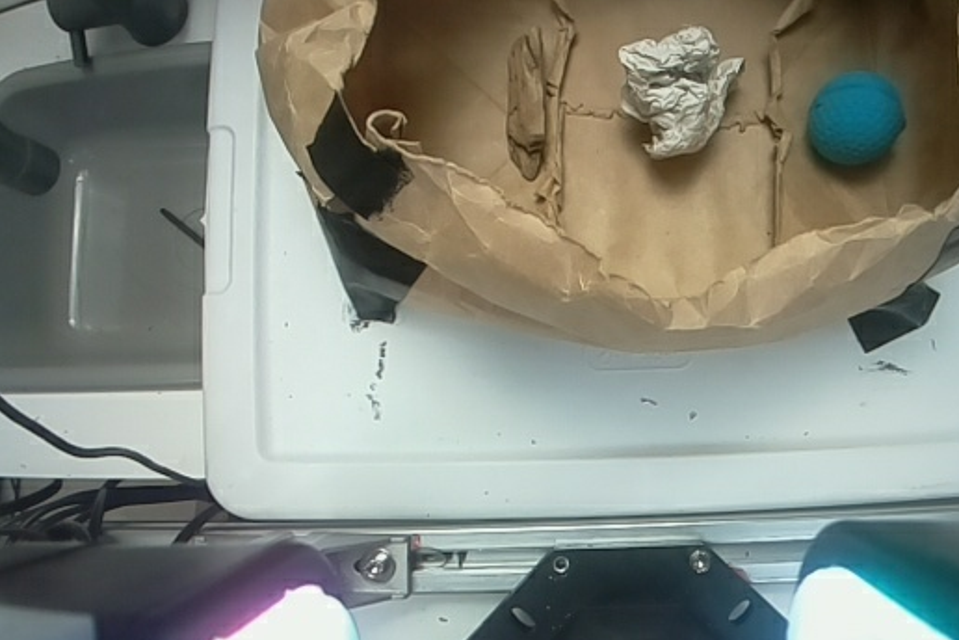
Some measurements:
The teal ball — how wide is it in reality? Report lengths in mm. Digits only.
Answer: 39
